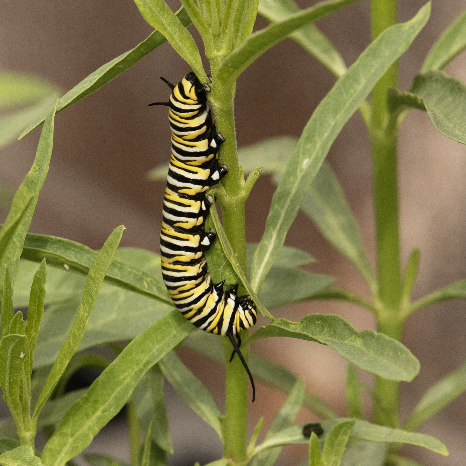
- the green leaf at 328,133 longest dimension: 5.2 centimeters
- range the green plant stem at 239,247 to the green leaf at 328,133: 2.5 centimeters
- the green leaf at 328,133 depth (from camera): 12.3 centimeters
